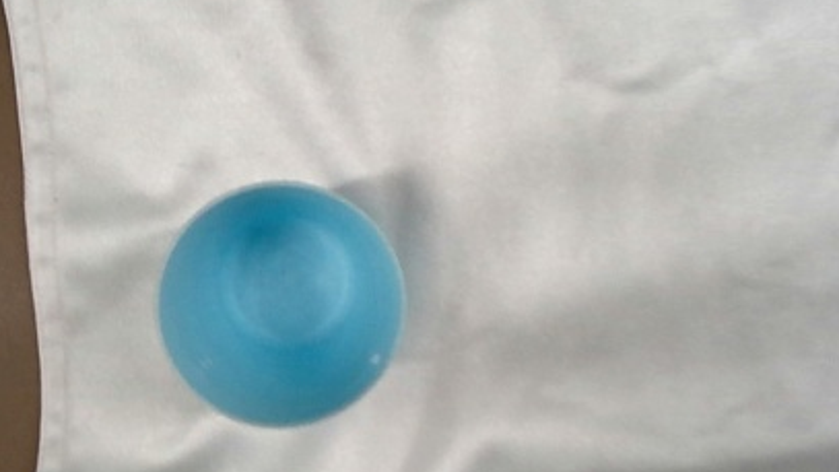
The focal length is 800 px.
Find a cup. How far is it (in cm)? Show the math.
Position in the image: (279, 304)
Opposite edges: (157, 305), (403, 305)
Size in the image = 403 - 157 = 246 px
Physical size ~ 7.5 cm
Depth = focal length * physical size / size in the image = 800 * 7.5 / 246 = 24.4 cm
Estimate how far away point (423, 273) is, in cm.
32.5
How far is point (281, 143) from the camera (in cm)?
32.0
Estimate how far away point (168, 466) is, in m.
0.322
